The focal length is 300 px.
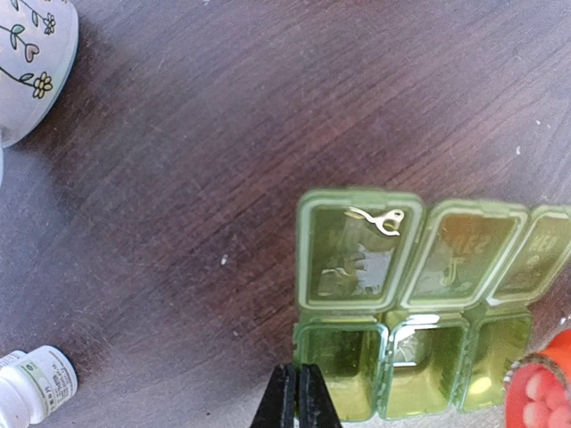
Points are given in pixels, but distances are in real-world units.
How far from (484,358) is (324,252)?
0.075 metres

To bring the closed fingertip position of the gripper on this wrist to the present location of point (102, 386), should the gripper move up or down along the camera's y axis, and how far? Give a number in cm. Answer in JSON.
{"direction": "down", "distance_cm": 2.6}

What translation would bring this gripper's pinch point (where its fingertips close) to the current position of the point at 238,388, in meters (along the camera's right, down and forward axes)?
(-0.023, 0.014, 0.015)

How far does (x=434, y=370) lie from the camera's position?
0.093 meters

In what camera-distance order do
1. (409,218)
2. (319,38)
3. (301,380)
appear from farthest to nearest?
(319,38) → (301,380) → (409,218)

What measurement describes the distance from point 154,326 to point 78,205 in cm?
6.1

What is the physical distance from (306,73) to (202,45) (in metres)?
0.045

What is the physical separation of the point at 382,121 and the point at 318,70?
3.1cm

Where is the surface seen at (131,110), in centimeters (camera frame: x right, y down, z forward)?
(-6.6, -4.6, 10.5)

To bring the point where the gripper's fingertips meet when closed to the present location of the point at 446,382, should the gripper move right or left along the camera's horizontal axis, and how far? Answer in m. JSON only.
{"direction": "right", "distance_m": 0.054}

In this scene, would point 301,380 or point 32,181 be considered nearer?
point 301,380

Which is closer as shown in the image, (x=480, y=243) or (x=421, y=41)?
(x=480, y=243)

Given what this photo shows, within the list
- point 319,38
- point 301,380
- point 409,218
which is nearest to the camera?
point 409,218

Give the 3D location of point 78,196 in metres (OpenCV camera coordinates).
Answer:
(-0.092, -0.011, 0.107)

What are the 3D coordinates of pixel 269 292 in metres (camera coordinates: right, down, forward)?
(-0.008, 0.025, 0.106)

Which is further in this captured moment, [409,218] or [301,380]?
[301,380]

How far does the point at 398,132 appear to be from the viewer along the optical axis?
0.103m

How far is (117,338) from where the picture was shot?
0.108 m

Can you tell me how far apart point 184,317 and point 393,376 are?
0.265ft

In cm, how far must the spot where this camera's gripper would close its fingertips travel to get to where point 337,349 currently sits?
1.8

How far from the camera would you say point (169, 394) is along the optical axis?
109 mm

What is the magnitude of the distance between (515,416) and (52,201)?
0.658 ft

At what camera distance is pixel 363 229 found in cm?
6.5

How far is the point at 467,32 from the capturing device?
0.331 feet

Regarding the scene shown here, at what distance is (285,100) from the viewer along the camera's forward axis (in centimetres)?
10.4

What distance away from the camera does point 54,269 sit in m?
0.108

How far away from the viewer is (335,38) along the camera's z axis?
0.336 feet
